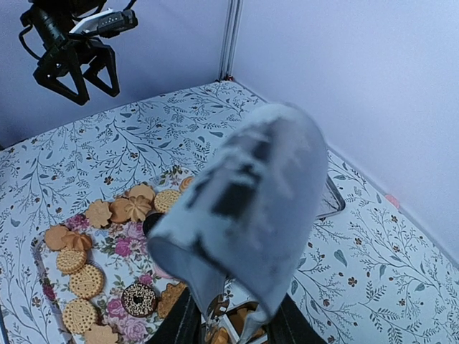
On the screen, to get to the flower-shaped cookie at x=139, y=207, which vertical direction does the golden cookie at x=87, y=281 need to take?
Up
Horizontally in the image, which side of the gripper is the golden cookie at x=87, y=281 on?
Left
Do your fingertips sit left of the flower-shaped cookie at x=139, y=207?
Nope
